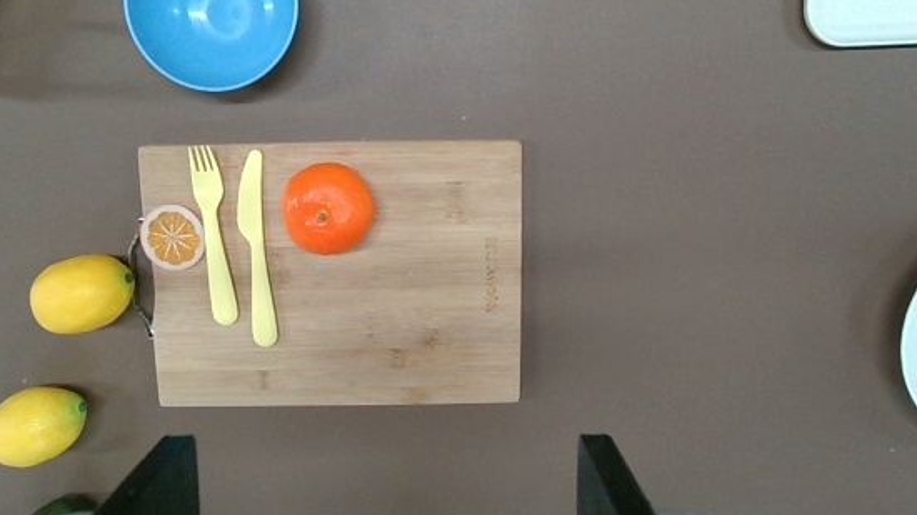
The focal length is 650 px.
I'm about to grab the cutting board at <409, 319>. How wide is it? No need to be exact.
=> about 322 mm
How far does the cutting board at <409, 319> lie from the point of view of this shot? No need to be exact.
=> about 576 mm
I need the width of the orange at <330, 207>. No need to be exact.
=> about 72 mm
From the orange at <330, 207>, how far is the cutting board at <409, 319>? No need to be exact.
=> about 134 mm
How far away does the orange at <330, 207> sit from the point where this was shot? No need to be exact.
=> about 509 mm
